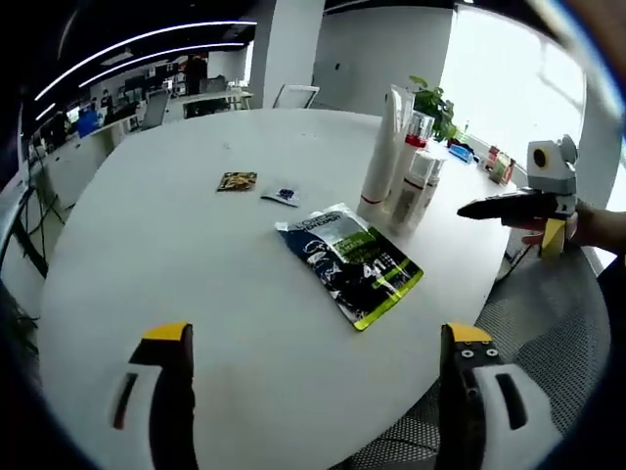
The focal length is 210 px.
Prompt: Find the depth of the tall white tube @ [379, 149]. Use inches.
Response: 8.9 in.

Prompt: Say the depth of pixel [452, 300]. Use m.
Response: 0.205 m.

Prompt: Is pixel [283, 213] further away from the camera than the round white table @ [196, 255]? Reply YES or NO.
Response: YES.

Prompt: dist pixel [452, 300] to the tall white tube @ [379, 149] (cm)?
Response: 20.6 cm.

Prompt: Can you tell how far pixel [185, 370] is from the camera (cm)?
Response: 6.0 cm.

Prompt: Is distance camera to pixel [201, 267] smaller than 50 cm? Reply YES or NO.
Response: YES.

